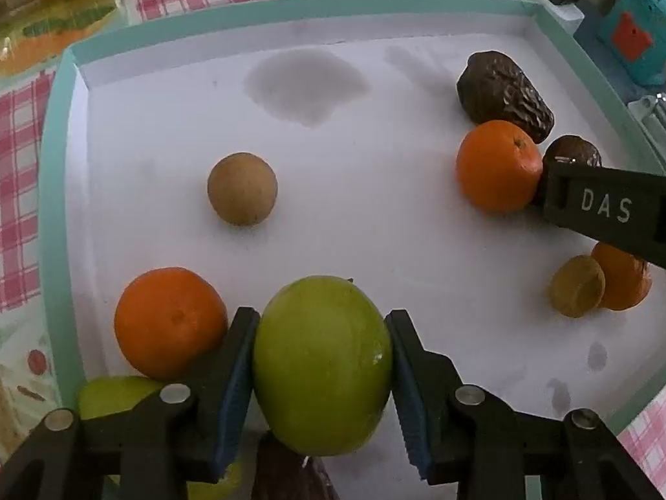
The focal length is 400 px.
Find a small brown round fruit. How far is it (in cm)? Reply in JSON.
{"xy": [240, 186], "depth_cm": 13.1}
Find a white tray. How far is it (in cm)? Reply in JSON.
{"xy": [147, 104], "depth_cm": 16.8}
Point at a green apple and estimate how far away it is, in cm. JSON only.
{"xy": [322, 350], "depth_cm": 9.0}
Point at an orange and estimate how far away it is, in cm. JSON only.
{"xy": [168, 318], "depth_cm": 10.2}
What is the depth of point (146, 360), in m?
0.100
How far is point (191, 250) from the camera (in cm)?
14.1
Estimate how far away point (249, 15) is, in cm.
17.2
